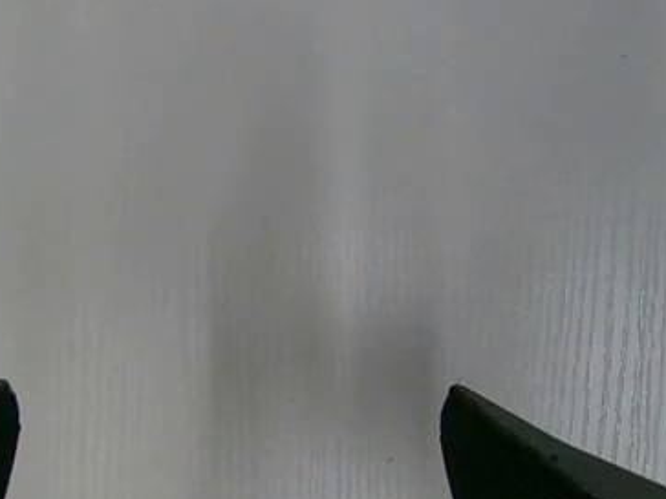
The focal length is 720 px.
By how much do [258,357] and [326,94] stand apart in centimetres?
9.5

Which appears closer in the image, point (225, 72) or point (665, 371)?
point (665, 371)

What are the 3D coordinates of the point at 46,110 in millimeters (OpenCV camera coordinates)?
(-110, -54, 269)

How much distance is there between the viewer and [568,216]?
0.242m

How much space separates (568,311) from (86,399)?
174 mm

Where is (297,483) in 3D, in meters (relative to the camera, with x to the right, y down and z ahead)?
(-0.013, 0.083, 0.249)

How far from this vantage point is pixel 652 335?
0.777ft

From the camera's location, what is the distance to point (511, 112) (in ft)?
0.808

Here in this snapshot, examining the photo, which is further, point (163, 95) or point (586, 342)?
point (163, 95)

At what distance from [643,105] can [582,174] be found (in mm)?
27

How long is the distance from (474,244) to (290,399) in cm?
8.2

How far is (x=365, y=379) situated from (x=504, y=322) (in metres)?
0.049

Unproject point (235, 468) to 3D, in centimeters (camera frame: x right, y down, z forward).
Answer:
(-3.6, 8.0, 25.3)

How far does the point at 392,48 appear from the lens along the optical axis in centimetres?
25.3

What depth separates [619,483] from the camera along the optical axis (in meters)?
0.095

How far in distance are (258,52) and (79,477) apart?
6.81 inches

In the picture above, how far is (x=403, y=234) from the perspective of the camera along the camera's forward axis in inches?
9.80

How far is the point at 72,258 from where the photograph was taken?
265 mm

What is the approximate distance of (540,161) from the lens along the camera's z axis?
0.802ft

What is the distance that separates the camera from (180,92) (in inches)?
10.33
